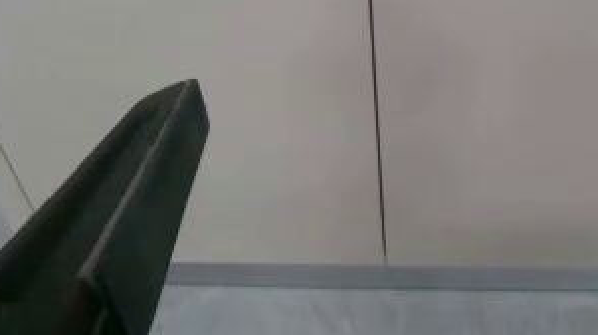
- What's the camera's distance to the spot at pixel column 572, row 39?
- The spot at pixel column 572, row 39 sits about 50.4 centimetres away.
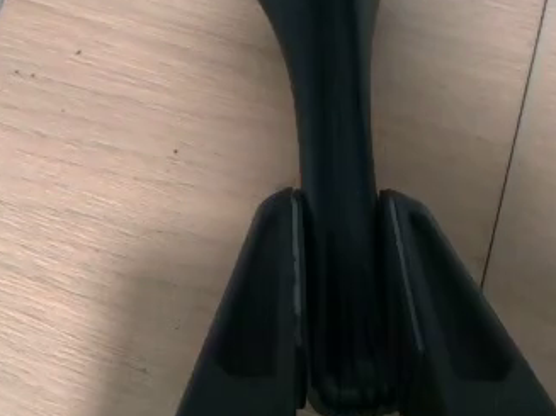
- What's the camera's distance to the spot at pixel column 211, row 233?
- The spot at pixel column 211, row 233 sits about 13.5 centimetres away.
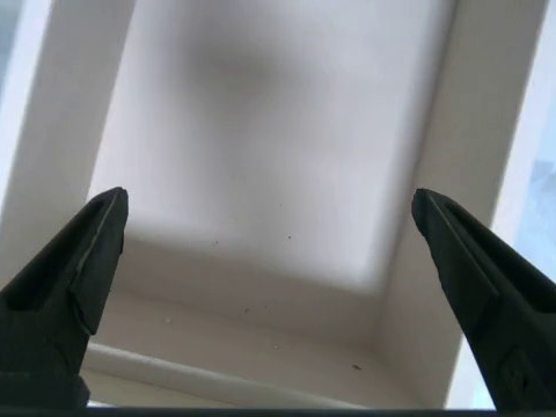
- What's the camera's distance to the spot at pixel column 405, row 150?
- The spot at pixel column 405, row 150 sits about 36.7 centimetres away.
